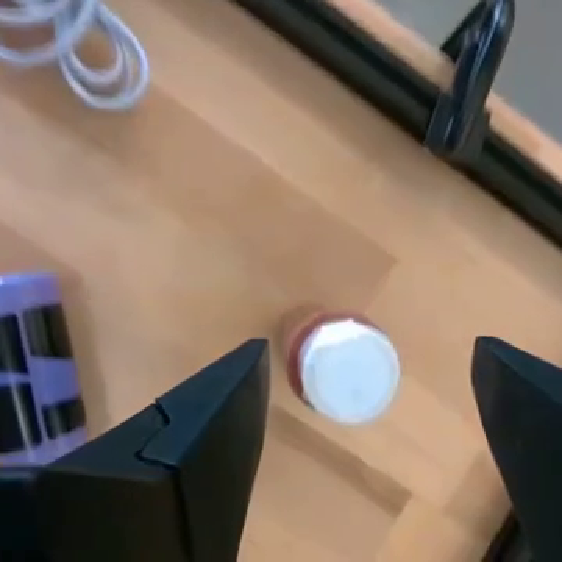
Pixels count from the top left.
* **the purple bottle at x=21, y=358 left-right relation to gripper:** left
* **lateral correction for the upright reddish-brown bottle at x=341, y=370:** left by 0.3 in
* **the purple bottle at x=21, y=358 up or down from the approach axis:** down
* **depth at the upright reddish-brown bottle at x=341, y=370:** 5.4 in
